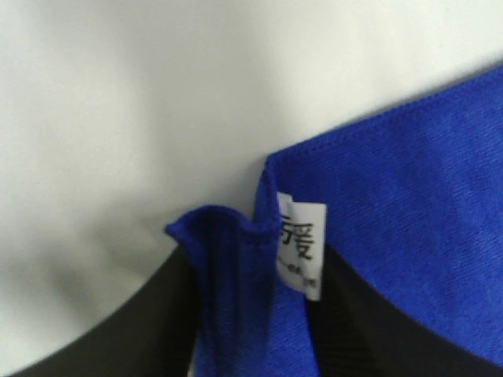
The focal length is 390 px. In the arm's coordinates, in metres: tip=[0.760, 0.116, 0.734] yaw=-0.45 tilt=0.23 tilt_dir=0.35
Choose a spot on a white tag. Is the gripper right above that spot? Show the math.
White tag: at (302, 247)
Going straight down, the gripper lands at: (249, 273)
Offset right in the image ≈ 0.010 m
Offset up in the image ≈ 0.017 m
Image right, in the arm's axes = (cos(yaw), sin(yaw)) = (cos(-0.45), sin(-0.45)) = (0.900, -0.435)
Image up, in the arm's axes = (-sin(yaw), cos(yaw)) = (0.435, 0.900)
Move = offset right * image right + offset up * image up = 0.010 * (0.900, -0.435) + 0.017 * (0.435, 0.900) = (0.016, 0.011) m
Goal = tip + move = (0.760, 0.116) + (0.016, 0.011) = (0.776, 0.127) m
Length of the move = sqrt(0.016^2 + 0.011^2) = 0.019 m
Lined up (within 0.02 m)? 0.019 < 0.02, so yes
